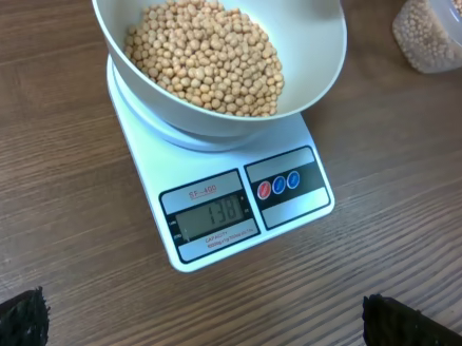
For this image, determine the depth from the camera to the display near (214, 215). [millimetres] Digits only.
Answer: 262
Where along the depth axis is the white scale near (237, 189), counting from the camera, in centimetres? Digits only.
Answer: 27.1
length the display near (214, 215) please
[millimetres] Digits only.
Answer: 50
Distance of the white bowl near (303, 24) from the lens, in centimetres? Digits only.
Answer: 26.3
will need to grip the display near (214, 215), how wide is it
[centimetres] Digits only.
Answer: 2.0
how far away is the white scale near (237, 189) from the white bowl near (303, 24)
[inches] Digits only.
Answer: 5.4
